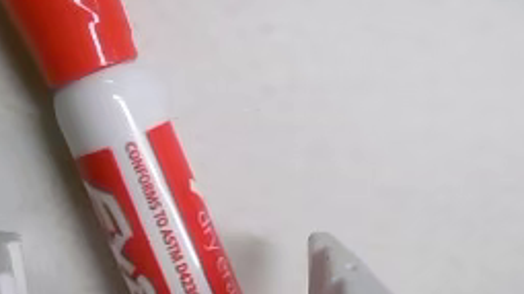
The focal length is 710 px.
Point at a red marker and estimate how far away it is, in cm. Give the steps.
Position in the image: (151, 237)
Endpoints: (113, 258), (209, 216)
Span in the image = sqrt((209 - 113)^2 + (258 - 216)^2) = 105 px
Physical span ≈ 1.9 cm
Depth = focal length * physical span / span in the image = 710 * 1.9 / 105 = 12.8 cm
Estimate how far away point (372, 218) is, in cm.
15.6
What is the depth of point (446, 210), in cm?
16.1
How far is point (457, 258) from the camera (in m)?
0.162
